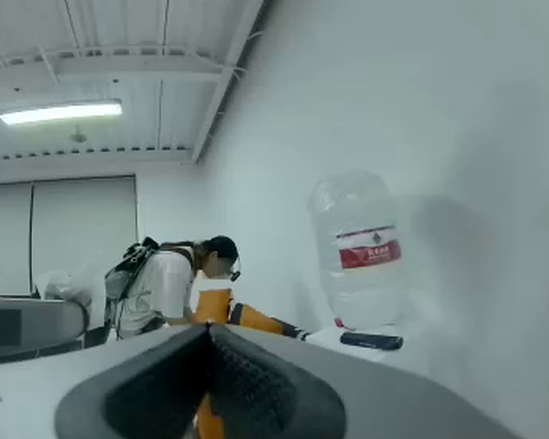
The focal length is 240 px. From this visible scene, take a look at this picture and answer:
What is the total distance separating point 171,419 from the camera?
0.073 metres

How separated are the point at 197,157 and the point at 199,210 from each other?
778mm

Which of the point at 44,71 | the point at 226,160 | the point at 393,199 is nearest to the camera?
the point at 393,199

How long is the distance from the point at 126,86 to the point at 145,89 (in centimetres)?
19.1

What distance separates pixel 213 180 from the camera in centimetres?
291.5

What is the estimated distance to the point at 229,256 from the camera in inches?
50.73

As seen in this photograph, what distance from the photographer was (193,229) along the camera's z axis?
312.7 centimetres

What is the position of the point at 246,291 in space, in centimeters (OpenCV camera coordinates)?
(-24.2, 67.1, 217.7)

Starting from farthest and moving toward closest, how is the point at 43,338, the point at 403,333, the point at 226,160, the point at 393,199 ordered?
the point at 226,160 → the point at 393,199 → the point at 403,333 → the point at 43,338

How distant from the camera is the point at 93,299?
12.0 centimetres

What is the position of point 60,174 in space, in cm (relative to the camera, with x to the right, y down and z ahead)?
(-300.7, -62.9, 249.0)

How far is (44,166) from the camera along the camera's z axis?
2372mm

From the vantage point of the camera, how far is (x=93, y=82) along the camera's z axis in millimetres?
1570

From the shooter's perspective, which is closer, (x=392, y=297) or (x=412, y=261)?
(x=392, y=297)

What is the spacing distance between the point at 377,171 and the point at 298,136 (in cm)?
57.4

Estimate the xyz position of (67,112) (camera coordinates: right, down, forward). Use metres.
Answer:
(-1.722, -0.918, 1.415)

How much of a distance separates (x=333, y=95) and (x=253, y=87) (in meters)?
0.956

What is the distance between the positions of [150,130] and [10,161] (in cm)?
234.4

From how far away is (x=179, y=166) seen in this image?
324.0 centimetres

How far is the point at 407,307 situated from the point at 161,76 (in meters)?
2.232

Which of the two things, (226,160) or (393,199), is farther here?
(226,160)

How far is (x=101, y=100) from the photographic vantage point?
150.5 cm
